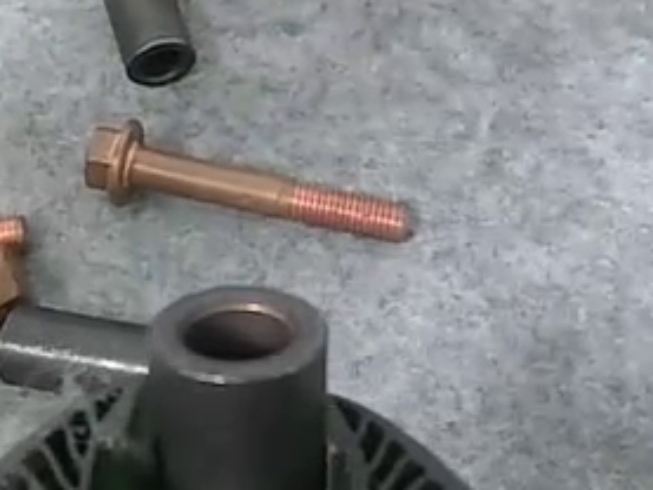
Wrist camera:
Q: Tell me the distance from the viewpoint to the surface at 152,349. No need to be exact.
A: 12 centimetres.
Q: what is distance of the surface at 128,465 to the camera
No need to be exact.
A: About 12 centimetres.
Q: depth of the surface at 583,436
No need to be exact.
A: It's 23 centimetres away.
Q: I want to know how far the surface at 102,107 is from the surface at 583,436. No need to be exact.
A: Close to 14 centimetres.
Q: Distance from camera to the surface at 458,128: does it exceed 60 centimetres? Reply YES or NO.
A: NO
Q: How far do you reckon the surface at 142,239 is from the surface at 128,465? No need to be exact.
A: About 14 centimetres.
Q: How far does the camera sit from the surface at 142,239? No need to be exact.
A: The depth is 25 centimetres.
Q: How far does the surface at 27,97 lie from the point of view of this shot? No need to be exact.
A: Maybe 27 centimetres.
